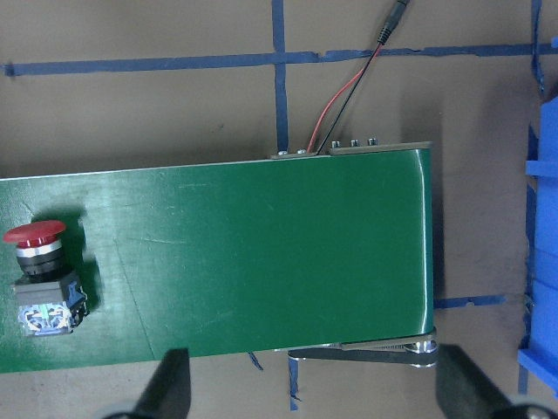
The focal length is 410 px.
Please estimate the fingertips' distance from the red-capped button near (33, 235). Measure in mm.
Answer: 227
